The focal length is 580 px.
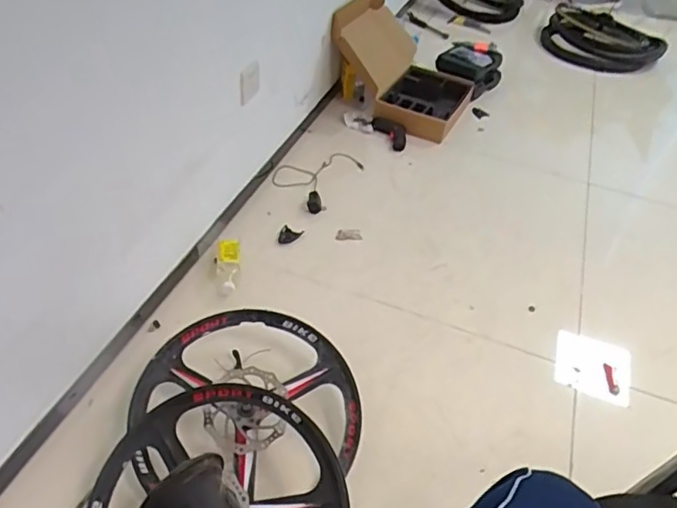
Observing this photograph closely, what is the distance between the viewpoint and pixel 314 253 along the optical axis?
4.971ft

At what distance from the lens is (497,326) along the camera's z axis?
4.646ft

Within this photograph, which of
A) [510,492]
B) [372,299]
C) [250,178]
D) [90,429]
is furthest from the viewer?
[250,178]

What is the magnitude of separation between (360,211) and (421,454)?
0.740m

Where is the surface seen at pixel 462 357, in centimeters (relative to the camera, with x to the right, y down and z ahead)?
(27.3, 22.7, 127.0)

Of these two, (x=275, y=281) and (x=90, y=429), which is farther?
(x=275, y=281)

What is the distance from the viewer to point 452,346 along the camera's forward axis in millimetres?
1293

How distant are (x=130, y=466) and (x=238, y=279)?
0.568 m

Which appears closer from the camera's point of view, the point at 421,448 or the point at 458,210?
the point at 421,448

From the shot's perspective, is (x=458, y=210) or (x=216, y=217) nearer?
(x=216, y=217)

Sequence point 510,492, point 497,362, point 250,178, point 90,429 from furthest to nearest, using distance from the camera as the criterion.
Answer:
point 250,178 → point 497,362 → point 90,429 → point 510,492

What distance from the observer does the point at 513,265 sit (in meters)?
1.504

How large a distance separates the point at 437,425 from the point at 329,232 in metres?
0.615

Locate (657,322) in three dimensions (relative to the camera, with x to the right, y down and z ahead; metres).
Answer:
(0.805, 0.173, 1.465)

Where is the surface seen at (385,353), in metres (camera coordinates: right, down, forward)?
(0.106, 0.226, 1.303)

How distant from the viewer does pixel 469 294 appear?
4.773ft

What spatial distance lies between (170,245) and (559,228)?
1.020 m

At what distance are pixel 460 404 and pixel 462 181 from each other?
0.791m

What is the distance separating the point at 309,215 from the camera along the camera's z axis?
163.8 centimetres

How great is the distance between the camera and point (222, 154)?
1448mm

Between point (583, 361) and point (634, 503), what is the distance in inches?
30.02

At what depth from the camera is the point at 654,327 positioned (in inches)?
57.23

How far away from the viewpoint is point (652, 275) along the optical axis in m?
1.583
